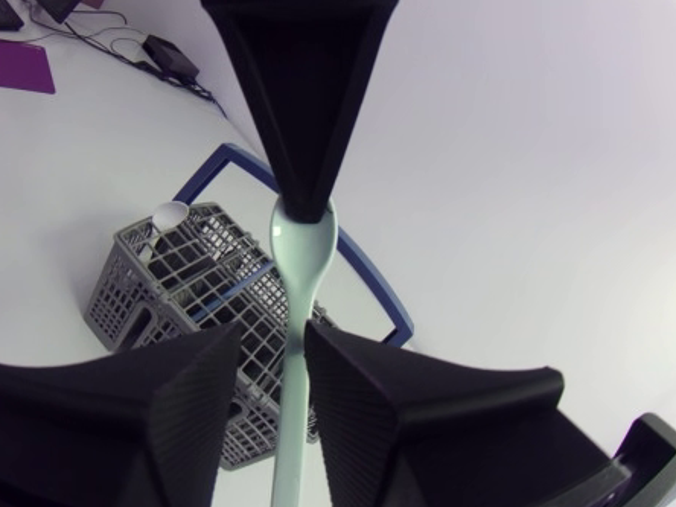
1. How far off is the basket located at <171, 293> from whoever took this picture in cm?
22.9 centimetres or so.
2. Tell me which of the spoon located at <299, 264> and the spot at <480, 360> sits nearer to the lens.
Should be the spoon located at <299, 264>.
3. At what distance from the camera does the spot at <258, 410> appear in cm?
The spot at <258, 410> sits about 23.3 centimetres away.
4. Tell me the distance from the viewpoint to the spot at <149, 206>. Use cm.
The spot at <149, 206> sits about 44.7 centimetres away.
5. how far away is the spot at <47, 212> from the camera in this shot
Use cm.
The spot at <47, 212> sits about 29.4 centimetres away.
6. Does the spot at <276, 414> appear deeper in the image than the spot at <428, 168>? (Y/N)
N
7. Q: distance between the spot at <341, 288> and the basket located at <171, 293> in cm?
Close to 50.7 centimetres.
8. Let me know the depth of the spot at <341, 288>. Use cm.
Roughly 71.8 centimetres from the viewpoint.
